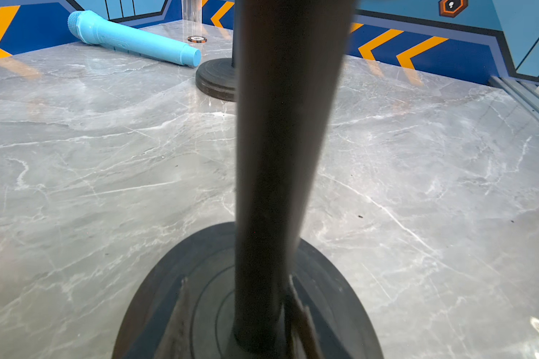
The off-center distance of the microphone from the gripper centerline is 9.0 inches to the left.
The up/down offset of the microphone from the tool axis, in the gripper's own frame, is 2.7 inches up.
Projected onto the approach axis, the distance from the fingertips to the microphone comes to 14.7 inches.
